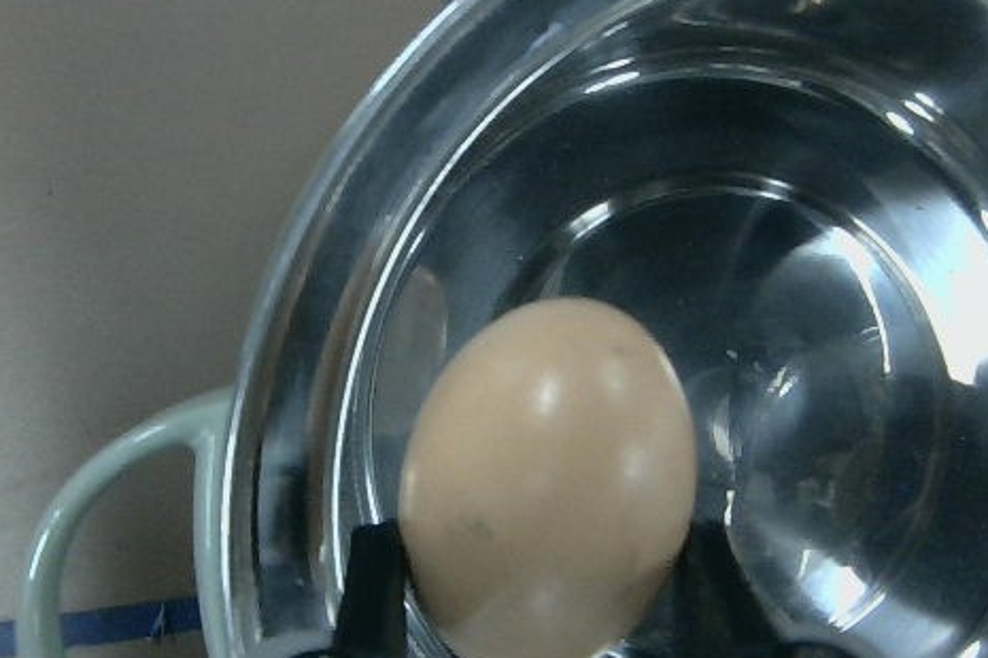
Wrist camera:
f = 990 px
**quick check: the pot near 967,102 left or right of the tool tip**
Right.

**Before approaching the egg near 549,489, how far must I move horizontally and vertically to be lined up in cm?**
0.0 cm right / 2.2 cm up.

**How far in front of the tool tip does the pot near 967,102 sit along the gripper's pointing direction, ignoring sideways offset in cm?**
About 9.1 cm.

**Up-down offset from the TCP line to the pot near 967,102, per the wrist camera in cm?**
8.0 cm up.

